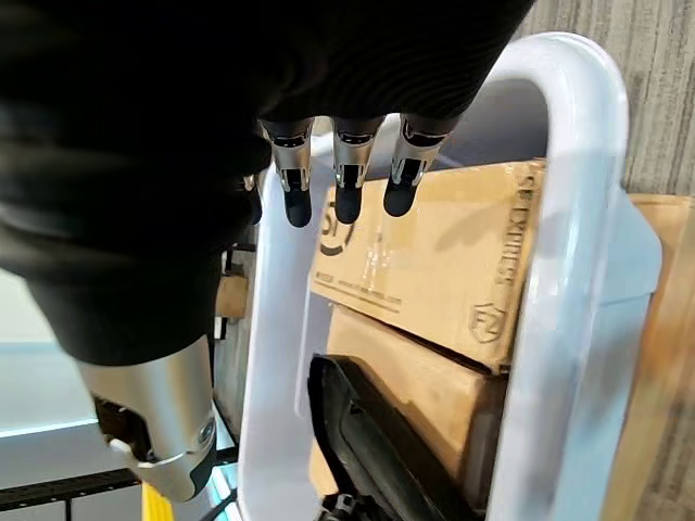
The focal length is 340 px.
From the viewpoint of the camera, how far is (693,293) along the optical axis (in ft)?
1.331

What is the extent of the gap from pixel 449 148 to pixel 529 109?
0.081 meters

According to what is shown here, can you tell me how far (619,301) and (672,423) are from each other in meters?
0.370

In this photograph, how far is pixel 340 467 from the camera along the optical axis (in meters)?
0.415

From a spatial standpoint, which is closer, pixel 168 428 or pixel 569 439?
pixel 168 428

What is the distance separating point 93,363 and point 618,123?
0.697 ft

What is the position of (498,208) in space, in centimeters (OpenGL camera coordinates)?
(11.6, 4.7, -23.7)

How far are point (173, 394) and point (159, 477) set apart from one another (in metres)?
0.025

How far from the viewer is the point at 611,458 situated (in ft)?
1.354

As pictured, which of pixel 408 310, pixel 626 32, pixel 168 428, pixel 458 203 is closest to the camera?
pixel 168 428

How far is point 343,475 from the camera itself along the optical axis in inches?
16.12

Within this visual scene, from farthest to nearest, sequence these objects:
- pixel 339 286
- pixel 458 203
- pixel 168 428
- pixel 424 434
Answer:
pixel 339 286
pixel 424 434
pixel 458 203
pixel 168 428

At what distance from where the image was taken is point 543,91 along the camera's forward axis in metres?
0.171

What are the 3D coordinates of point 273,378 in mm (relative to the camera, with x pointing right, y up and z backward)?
(-89, -156, -531)

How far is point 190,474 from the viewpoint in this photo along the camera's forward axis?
0.265 feet

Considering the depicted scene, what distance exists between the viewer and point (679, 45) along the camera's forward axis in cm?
49.5

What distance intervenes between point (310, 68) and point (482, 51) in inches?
1.51

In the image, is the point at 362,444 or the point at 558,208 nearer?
the point at 558,208

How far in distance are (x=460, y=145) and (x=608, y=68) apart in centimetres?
13.0

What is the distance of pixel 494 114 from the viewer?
0.233 metres

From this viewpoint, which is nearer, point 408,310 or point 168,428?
point 168,428

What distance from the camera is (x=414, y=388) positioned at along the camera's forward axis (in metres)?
0.347

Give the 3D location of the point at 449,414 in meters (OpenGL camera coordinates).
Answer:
(0.108, -0.125, -0.314)
